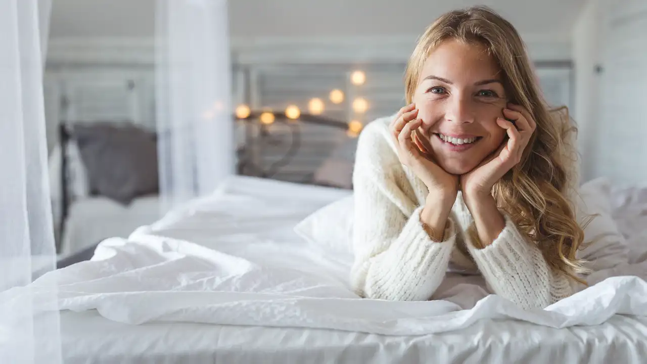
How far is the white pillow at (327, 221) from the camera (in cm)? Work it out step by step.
Edges: (294, 228), (352, 228)
Physical size ≈ 14.8 cm
Size in the image = 352 - 294 = 58 px
Focal length ≈ 610 px
Depth = focal length * physical size / size in the image = 610 * 14.8 / 58 = 155.7 cm
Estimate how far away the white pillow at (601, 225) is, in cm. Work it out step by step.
Edges: (586, 183), (608, 269)
Physical size ≈ 18.7 cm
Size in the image = sqrt((608 - 586)^2 + (269 - 183)^2) = 89 px
Depth = focal length * physical size / size in the image = 610 * 18.7 / 89 = 128.2 cm
